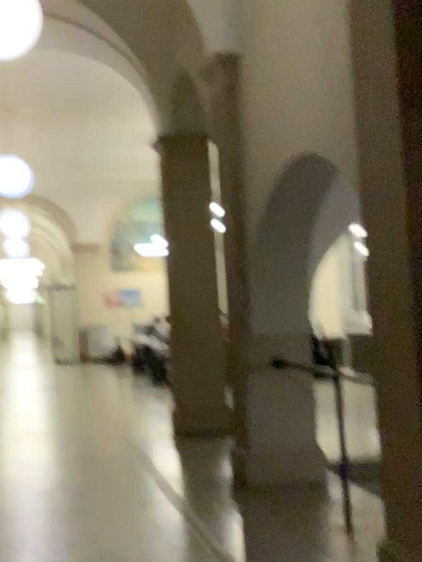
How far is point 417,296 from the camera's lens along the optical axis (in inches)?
173

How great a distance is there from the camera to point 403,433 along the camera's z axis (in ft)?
14.5

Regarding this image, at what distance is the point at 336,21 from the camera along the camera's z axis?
501 centimetres

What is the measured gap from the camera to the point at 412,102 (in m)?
4.42
